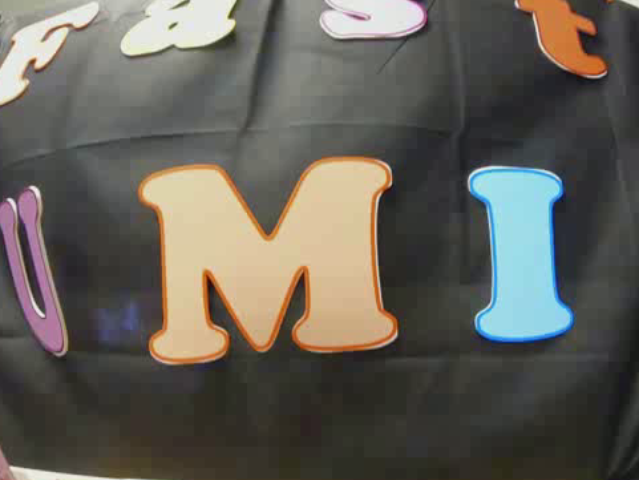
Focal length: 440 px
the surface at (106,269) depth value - 24 in
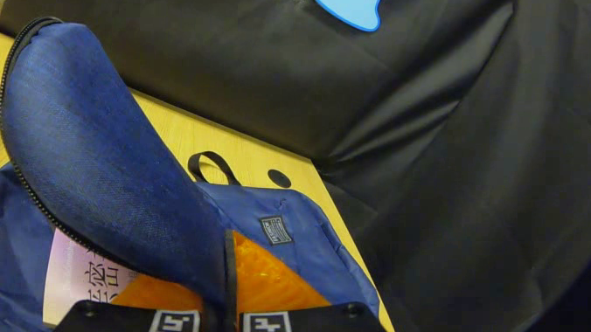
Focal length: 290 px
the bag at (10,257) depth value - 5 in
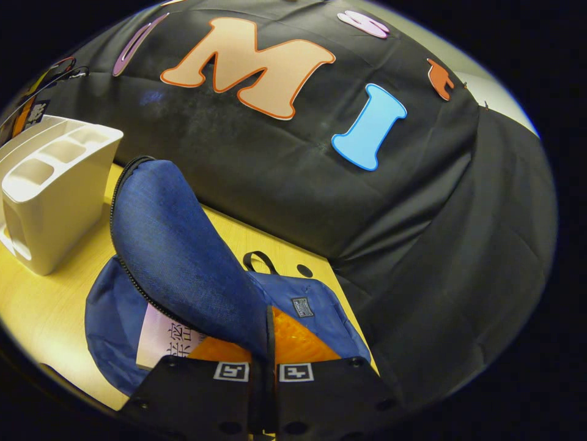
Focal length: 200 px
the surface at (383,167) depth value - 22 in
